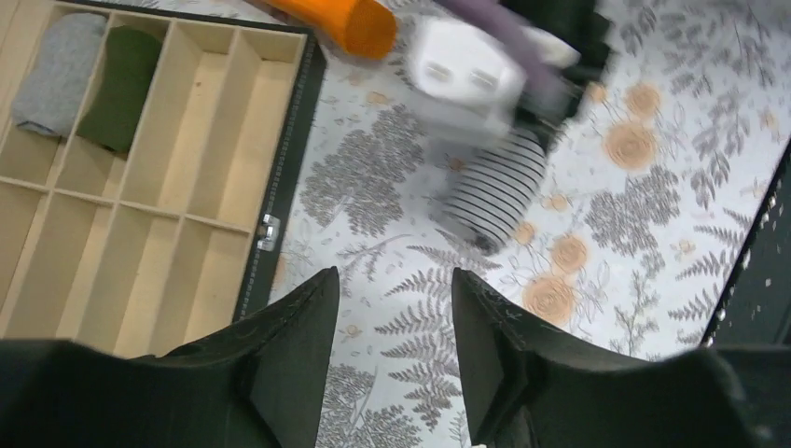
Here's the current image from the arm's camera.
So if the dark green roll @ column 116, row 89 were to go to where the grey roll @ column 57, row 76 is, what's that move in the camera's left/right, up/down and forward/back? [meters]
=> Left: 0.048 m, then up: 0.011 m, then back: 0.000 m
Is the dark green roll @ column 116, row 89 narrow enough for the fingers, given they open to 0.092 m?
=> Yes
